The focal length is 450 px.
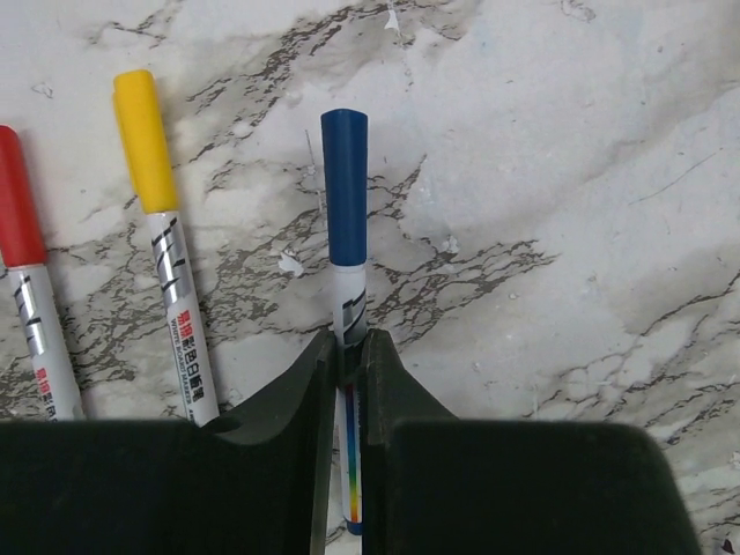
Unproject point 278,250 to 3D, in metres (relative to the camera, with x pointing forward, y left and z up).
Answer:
(0.153, 0.032, 0.011)

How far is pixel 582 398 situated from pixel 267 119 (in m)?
0.149

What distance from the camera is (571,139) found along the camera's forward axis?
0.154 m

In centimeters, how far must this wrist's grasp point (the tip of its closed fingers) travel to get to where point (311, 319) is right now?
1.8

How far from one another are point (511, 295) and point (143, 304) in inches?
5.00

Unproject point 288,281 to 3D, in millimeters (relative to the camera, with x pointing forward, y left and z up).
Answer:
(155, 29, 1)

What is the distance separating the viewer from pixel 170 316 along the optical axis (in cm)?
14.5

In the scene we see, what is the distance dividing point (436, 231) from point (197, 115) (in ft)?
0.286

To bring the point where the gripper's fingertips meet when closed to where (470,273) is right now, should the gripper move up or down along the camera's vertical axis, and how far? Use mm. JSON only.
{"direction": "up", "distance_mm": 22}

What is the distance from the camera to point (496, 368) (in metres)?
0.164

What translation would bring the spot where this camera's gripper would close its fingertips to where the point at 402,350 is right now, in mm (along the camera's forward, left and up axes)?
(12, -17, -5)

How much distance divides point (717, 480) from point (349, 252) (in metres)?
0.174

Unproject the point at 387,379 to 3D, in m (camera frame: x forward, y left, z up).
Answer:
(0.099, -0.003, -0.021)

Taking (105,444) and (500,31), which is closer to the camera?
(105,444)

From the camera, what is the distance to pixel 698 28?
0.498ft

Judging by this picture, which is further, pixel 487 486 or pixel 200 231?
pixel 200 231

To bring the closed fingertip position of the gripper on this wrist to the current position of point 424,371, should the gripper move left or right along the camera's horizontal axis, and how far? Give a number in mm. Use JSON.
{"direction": "right", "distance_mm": 25}

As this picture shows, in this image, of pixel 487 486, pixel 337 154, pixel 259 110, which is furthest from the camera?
pixel 259 110

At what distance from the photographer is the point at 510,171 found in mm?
154

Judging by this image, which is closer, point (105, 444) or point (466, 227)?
point (105, 444)

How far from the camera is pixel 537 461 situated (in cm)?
3.3

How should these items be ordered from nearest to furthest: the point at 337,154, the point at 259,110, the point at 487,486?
the point at 487,486, the point at 337,154, the point at 259,110

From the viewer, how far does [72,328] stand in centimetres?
15.2

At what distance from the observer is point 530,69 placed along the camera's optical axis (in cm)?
15.0

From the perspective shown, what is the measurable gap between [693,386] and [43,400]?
0.756 ft

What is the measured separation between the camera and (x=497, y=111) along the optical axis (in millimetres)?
151

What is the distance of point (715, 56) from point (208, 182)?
0.579ft
